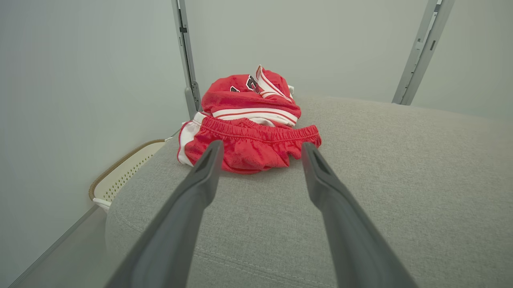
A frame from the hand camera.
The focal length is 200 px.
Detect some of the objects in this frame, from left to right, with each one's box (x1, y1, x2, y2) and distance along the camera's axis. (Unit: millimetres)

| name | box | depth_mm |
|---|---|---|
| white laundry basket | [89, 139, 166, 212] | 569 |
| red shorts | [178, 112, 321, 174] | 262 |

